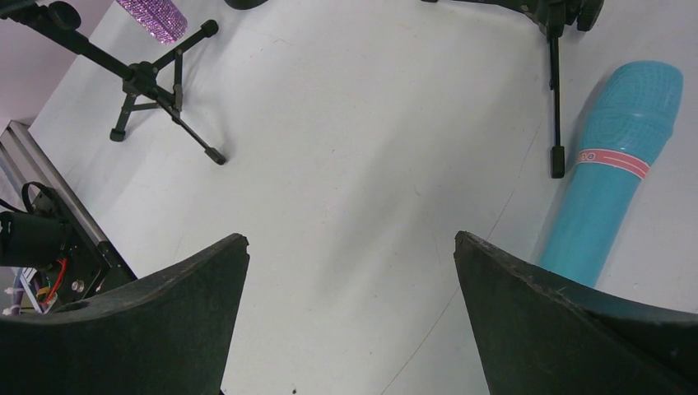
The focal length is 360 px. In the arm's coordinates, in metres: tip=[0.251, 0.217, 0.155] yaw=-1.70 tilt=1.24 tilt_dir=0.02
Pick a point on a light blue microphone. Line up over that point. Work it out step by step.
Light blue microphone: at (631, 119)
Going straight down, the gripper lands at: (424, 274)
Offset right in the picture: about 0.139 m
Offset up in the picture: about 0.079 m
Picture right, in the arm's axes = (cos(yaw), sin(yaw)) = (cos(-1.70), sin(-1.70)) = (-0.129, -0.992)
Picture up, in the arm's axes = (-sin(yaw), cos(yaw)) = (0.992, -0.129)
Move = offset right * picture right + offset up * picture up = 0.139 * (-0.129, -0.992) + 0.079 * (0.992, -0.129) = (0.060, -0.148) m
Target = tip + move = (0.251, 0.217) + (0.060, -0.148) = (0.311, 0.069) m
Length of the move = sqrt(0.060^2 + (-0.148)^2) = 0.160 m
Lined up before the move (within 0.02 m)? 0.160 >= 0.02, so no
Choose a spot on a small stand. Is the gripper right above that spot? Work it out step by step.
Small stand: at (52, 20)
Going straight down, the gripper lands at: (424, 274)
Offset right in the picture: about -0.259 m
Offset up in the picture: about 0.201 m
Picture right, in the arm's axes = (cos(yaw), sin(yaw)) = (cos(-1.70), sin(-1.70)) = (-0.129, -0.992)
Picture up, in the arm's axes = (-sin(yaw), cos(yaw)) = (0.992, -0.129)
Move = offset right * picture right + offset up * picture up = -0.259 * (-0.129, -0.992) + 0.201 * (0.992, -0.129) = (0.233, 0.231) m
Target = tip + move = (0.251, 0.217) + (0.233, 0.231) = (0.484, 0.448) m
Length of the move = sqrt(0.233^2 + 0.231^2) = 0.328 m
Lined up (within 0.02 m)? 0.328 >= 0.02, so no
